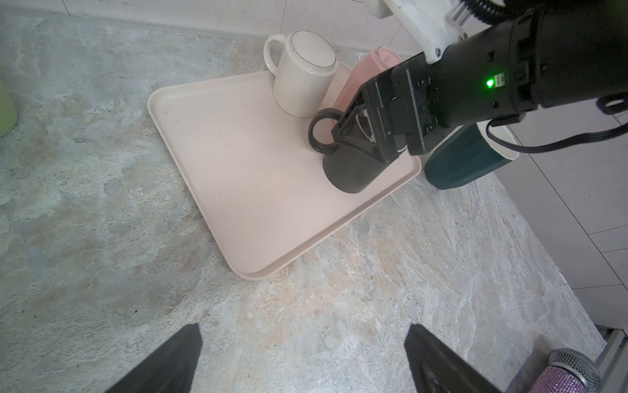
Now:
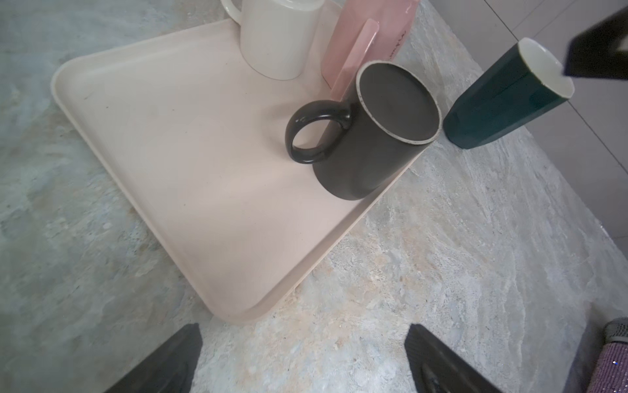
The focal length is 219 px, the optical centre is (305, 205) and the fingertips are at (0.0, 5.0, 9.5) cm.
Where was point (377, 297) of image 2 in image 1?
[350, 287]
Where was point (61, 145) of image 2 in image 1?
[145, 141]
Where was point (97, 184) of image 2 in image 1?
[164, 170]
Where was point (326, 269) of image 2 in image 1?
[313, 258]
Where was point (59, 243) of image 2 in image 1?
[136, 203]
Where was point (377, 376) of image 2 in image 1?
[342, 344]
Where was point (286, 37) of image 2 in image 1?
[306, 89]
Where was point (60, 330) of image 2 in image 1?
[130, 259]
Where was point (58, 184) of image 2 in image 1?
[140, 166]
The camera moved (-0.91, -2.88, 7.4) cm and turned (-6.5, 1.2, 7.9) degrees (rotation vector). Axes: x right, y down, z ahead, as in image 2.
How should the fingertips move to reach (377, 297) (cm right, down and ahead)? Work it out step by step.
In image 1: (350, 287)
Lens distortion: small
Corrected for the turn = (350, 287) rotated by (6.5, -1.2, -7.9) degrees = (353, 253)
Parallax in y = 253 − 297 = -44 px
Pixels from centre = 253 − 205 = 48 px
Depth = (focal length × move down − pixels from centre × move ahead) / parallax = (219 × (-2.88) − 48 × 7.4) / (-44) = (-630.72 − 355.2) / (-44) = -985.92 / (-44) = 22.4 cm
Right of the camera ≈ 7.4 cm
Down from the camera ≈ 8.8 cm
Offset = (right, down, depth) − fingertips = (7.4, 8.8, 22.4) − (0.0, 5.0, 9.5) = (7.4, 3.8, 12.9) cm
Between the fingers? no
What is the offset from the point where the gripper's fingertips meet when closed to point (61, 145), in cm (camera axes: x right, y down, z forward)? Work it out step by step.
In image 1: (145, 141)
Lens distortion: small
Corrected for the turn = (145, 141) rotated by (6.5, -1.2, -7.9) degrees = (123, 136)
Parallax in x = 123 − 61 = 62 px
Pixels from centre = 123 − 305 = -182 px
Depth = (focal length × move right − pixels from centre × move ahead) / parallax = (219 × (-0.91) − (-182) × 7.4) / 62 = (-199.29 − (-1346.8)) / 62 = 1147.51 / 62 = 18.5 cm
Right of the camera ≈ -20.6 cm
Down from the camera ≈ -4.9 cm
Offset = (right, down, depth) − fingertips = (-20.6, -4.9, 18.5) − (0.0, 5.0, 9.5) = (-20.6, -9.9, 9.0) cm
Between the fingers? no
